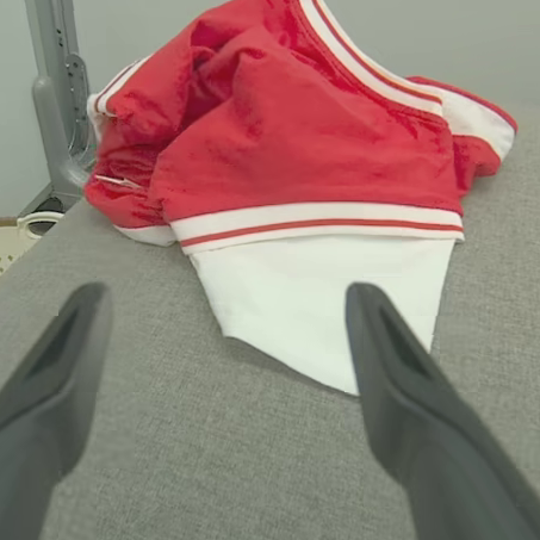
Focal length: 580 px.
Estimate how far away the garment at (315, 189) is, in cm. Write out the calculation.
True size ≈ 21.5 cm
Opposite edges: (133, 63), (444, 279)
Apparent size = sqrt((444 - 133)^2 + (279 - 63)^2) = 379 px
Distance = focal length * true size / apparent size = 580 * 21.5 / 379 = 32.9 cm
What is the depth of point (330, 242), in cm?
31.0
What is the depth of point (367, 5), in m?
0.759
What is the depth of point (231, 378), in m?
0.260
